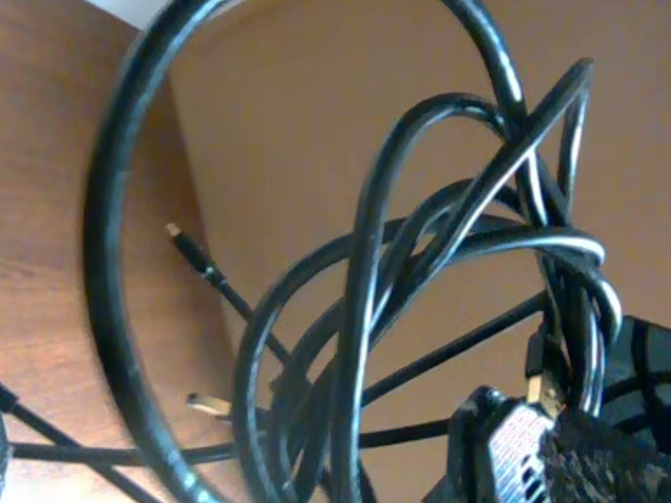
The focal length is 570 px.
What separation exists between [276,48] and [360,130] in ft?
0.69

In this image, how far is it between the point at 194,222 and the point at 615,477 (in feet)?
2.94

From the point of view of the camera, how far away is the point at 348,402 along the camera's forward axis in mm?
113

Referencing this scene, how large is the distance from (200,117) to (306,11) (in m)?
0.26

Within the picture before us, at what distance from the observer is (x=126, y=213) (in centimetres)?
77.3

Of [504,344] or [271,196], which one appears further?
[271,196]

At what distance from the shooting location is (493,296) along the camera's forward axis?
0.80 metres

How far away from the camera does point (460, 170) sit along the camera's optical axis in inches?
32.02

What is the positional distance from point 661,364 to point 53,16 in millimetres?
810

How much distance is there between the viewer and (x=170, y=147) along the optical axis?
92.0 centimetres

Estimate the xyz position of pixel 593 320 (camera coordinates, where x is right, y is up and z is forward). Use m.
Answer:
(0.077, -0.021, 0.177)

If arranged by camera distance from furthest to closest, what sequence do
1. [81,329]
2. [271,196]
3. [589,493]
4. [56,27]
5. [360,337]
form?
[271,196] → [56,27] → [81,329] → [360,337] → [589,493]

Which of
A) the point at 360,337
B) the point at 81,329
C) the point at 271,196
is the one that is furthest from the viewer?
the point at 271,196

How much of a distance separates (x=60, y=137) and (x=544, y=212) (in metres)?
0.69

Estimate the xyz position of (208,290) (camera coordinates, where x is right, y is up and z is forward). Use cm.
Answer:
(-20.8, -6.4, 91.6)

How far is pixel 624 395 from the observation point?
223mm

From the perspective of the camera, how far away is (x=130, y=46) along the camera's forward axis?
0.89 meters

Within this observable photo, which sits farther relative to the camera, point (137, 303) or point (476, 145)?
point (476, 145)

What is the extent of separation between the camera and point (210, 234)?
96.0 cm

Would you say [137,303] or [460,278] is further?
[460,278]

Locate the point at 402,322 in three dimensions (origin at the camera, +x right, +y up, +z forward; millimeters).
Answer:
(97, -104, 850)

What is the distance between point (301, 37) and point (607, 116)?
1.538 feet

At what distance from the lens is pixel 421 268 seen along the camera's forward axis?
0.14 m
